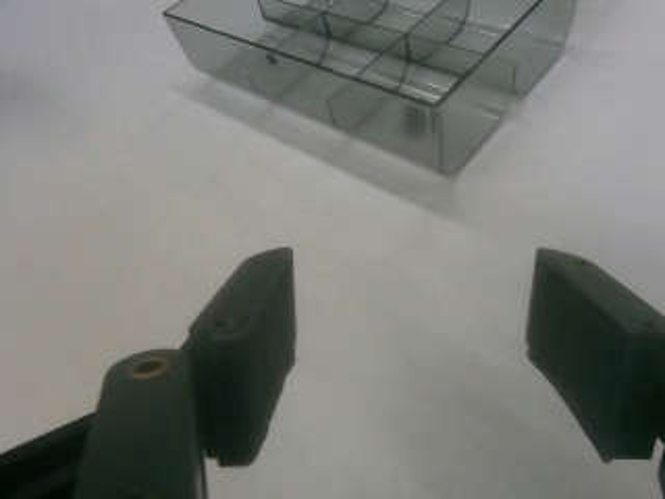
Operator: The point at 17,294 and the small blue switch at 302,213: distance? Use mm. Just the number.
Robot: Small blue switch not visible.
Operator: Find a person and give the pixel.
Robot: Not in this picture.
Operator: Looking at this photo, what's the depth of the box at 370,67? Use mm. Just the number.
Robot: 255
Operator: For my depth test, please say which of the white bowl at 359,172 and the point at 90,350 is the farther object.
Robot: Not found.
